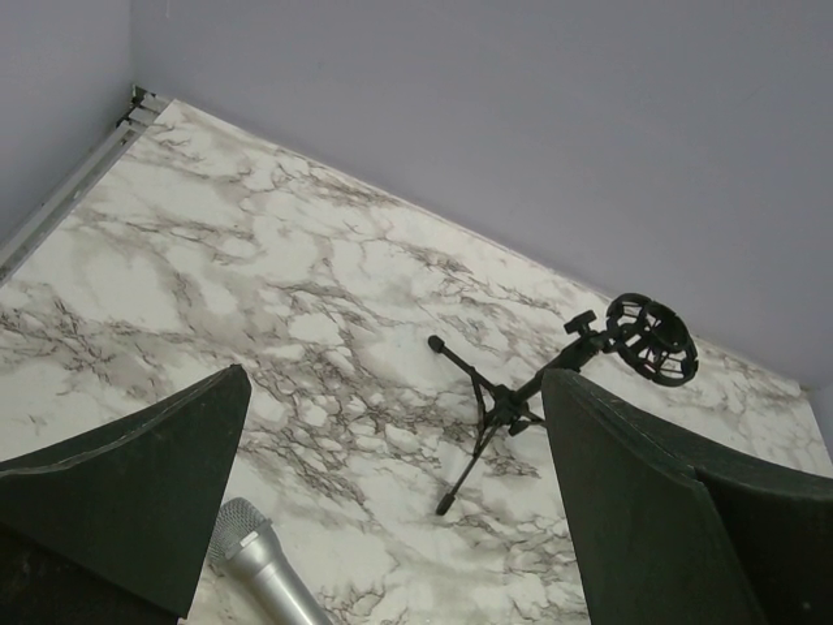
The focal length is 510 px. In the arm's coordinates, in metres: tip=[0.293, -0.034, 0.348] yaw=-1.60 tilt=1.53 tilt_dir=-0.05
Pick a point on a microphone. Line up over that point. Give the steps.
Microphone: at (244, 546)
Spot straight below the gripper: (238, 569)
Error right in the image: about 0.000 m
Error up in the image: about 0.014 m
Image right, in the arm's axes = (cos(yaw), sin(yaw)) = (cos(-1.60), sin(-1.60)) = (-0.029, -1.000)
Image up, in the arm's axes = (-sin(yaw), cos(yaw)) = (1.000, -0.029)
Move = error right * image right + error up * image up = 0.000 * (-0.029, -1.000) + 0.014 * (1.000, -0.029) = (0.014, 0.000) m
Target = tip + move = (0.293, -0.034) + (0.014, 0.000) = (0.307, -0.034) m
Distance to move = sqrt(0.014^2 + 0.000^2) = 0.014 m
Lined up already (within 0.02 m)? 0.014 < 0.02, so yes
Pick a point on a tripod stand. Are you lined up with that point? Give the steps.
Tripod stand: at (646, 332)
Spot straight below the gripper: (238, 569)
Error right in the image: about 0.294 m
Error up in the image: about 0.194 m
Image right, in the arm's axes = (cos(yaw), sin(yaw)) = (cos(-1.60), sin(-1.60)) = (-0.029, -1.000)
Image up, in the arm's axes = (-sin(yaw), cos(yaw)) = (1.000, -0.029)
Move = error right * image right + error up * image up = 0.294 * (-0.029, -1.000) + 0.194 * (1.000, -0.029) = (0.185, -0.300) m
Target = tip + move = (0.293, -0.034) + (0.185, -0.300) = (0.478, -0.334) m
Distance to move = sqrt(0.185^2 + (-0.300)^2) = 0.352 m
Lined up (within 0.02 m)? 0.352 >= 0.02, so no
